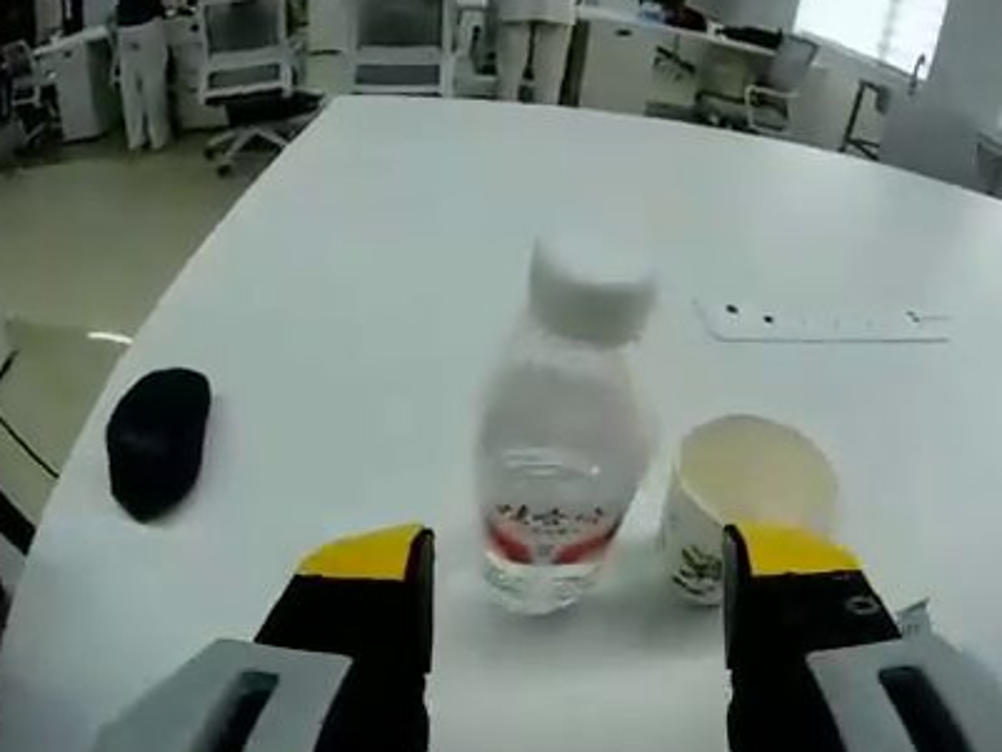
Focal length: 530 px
> In this photo, which way must the paper cup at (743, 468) travel vertically to reach the pale round lid: up or down?
Up.
> Compared with the black mouse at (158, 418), is the pale round lid down or up in the picture?
Up.
> left or right: which way does the pale round lid go to reach the black mouse?
Left.
> Suppose the paper cup doesn't move. Would the pale round lid have to travel farther from the camera or closer to the camera to reach it?
Farther.
